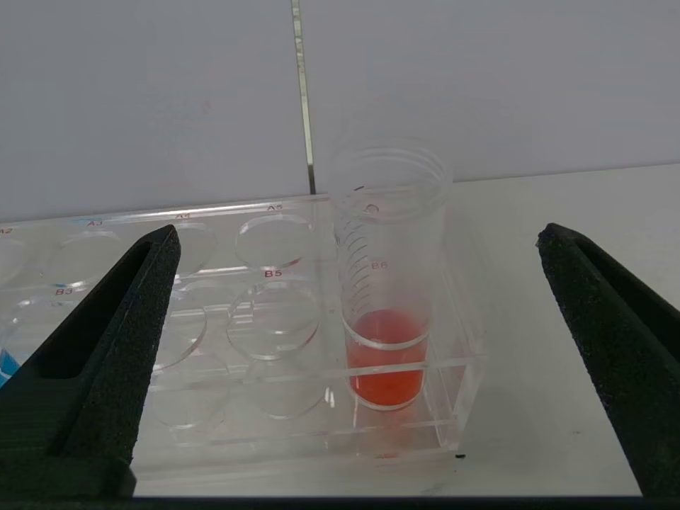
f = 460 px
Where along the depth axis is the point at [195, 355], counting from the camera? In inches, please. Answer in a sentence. The point at [195, 355] sits 8.4 inches from the camera.
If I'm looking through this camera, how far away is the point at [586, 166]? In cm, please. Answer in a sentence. The point at [586, 166] is at a depth of 32.4 centimeters.
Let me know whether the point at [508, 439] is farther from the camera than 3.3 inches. yep
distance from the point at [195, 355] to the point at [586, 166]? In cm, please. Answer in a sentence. The segment joining the point at [195, 355] and the point at [586, 166] has a length of 28.6 centimeters.
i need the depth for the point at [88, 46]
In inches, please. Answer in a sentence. The depth of the point at [88, 46] is 9.2 inches.
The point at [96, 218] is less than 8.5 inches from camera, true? nope
